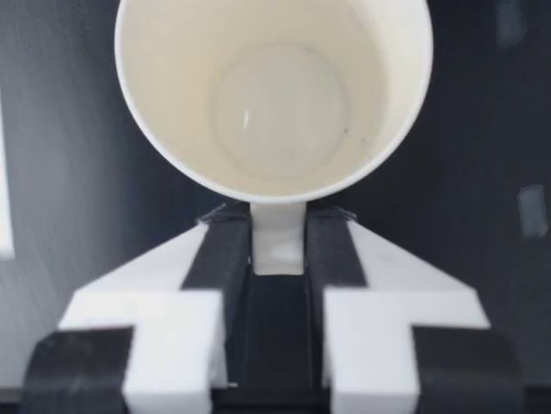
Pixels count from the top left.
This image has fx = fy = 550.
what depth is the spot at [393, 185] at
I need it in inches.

The spot at [393, 185] sits about 9.6 inches away.

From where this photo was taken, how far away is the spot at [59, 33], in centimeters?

That's 26.9 centimeters.

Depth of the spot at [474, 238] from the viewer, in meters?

It's about 0.238 meters away.

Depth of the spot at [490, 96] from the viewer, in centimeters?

Roughly 23.9 centimeters.

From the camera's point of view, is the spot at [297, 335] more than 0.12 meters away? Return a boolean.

true

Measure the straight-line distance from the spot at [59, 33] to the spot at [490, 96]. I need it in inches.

Straight line: 8.1 inches.

